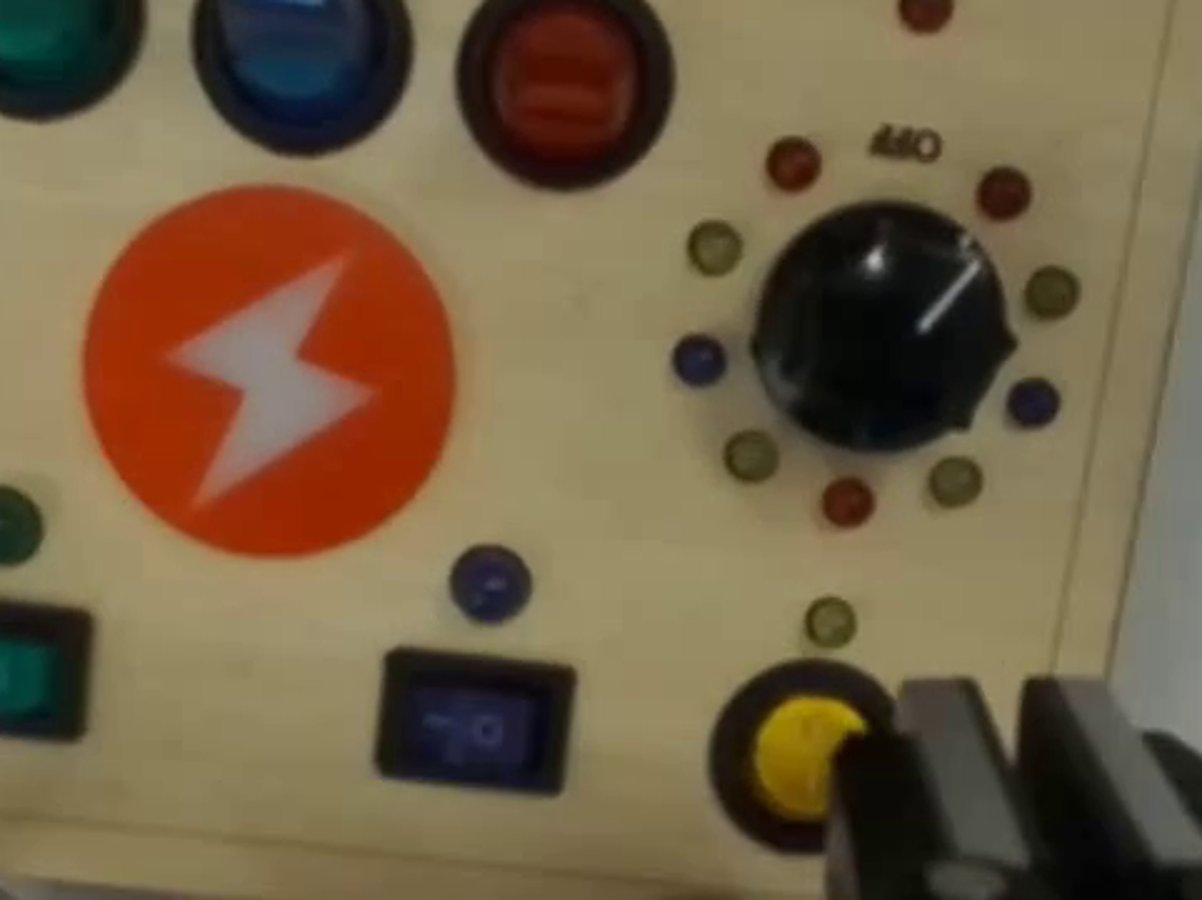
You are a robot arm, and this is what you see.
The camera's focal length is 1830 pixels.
> If the robot was trying to centre the black knob at (878, 341), did its aim overshoot to the right?
A. yes
B. no
B
> Assuming grippers parked at each side edge of the image and the closer one picks things up, will the right gripper pick up the black knob at (878, 341)?
A. yes
B. no
A
